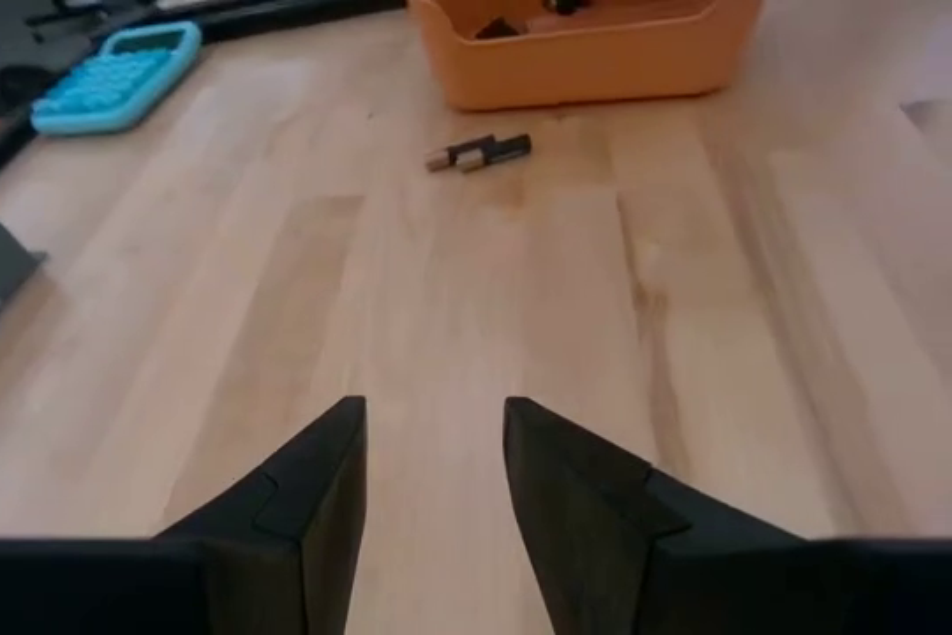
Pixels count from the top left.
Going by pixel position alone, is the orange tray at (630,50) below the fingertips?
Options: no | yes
no
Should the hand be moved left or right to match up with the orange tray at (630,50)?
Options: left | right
right
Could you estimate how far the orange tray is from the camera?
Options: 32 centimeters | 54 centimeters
32 centimeters
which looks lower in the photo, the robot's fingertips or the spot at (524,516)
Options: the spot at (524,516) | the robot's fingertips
the spot at (524,516)
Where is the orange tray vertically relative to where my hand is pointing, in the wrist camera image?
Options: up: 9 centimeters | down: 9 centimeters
up: 9 centimeters
